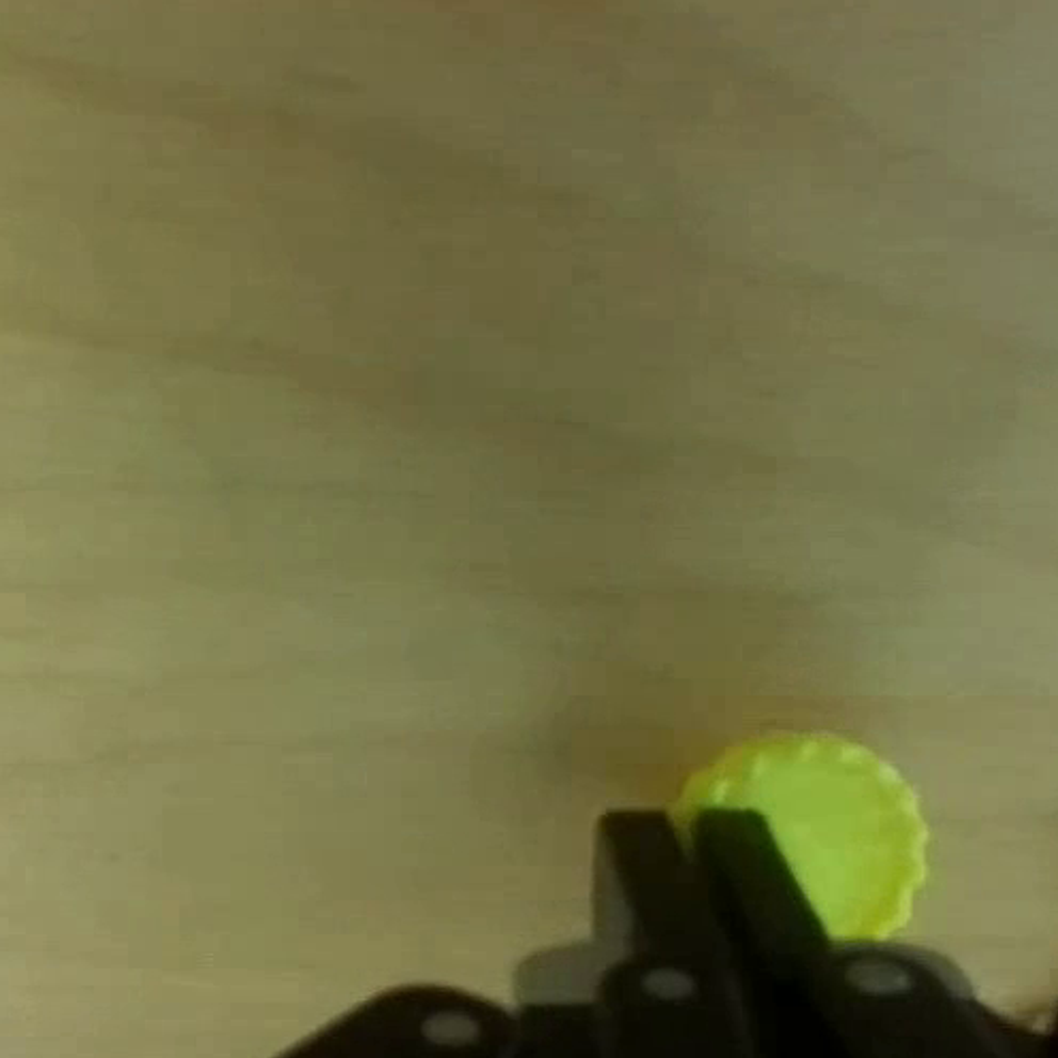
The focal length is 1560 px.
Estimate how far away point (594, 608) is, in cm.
17.0
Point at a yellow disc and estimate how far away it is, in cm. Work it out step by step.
Pixel: (841, 805)
Endpoints: (729, 751), (915, 891)
Apparent size = sqrt((915 - 729)^2 + (891 - 751)^2) = 233 px
Actual size ≈ 2.6 cm
Depth = focal length * actual size / apparent size = 1560 * 2.6 / 233 = 17.4 cm
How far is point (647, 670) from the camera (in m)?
0.173
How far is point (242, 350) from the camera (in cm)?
15.3
